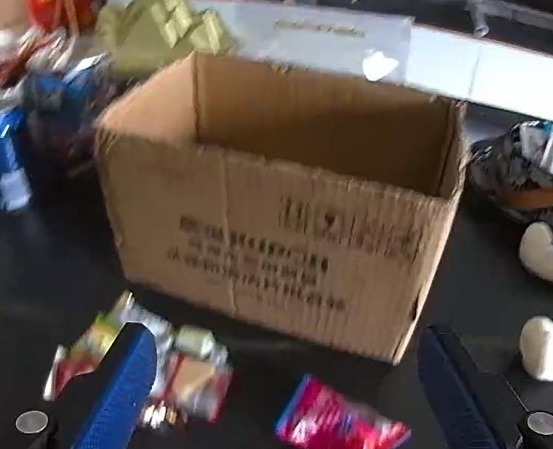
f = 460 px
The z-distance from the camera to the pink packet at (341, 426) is 260 millimeters.
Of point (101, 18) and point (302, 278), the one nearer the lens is point (302, 278).
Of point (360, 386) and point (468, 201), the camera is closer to point (360, 386).
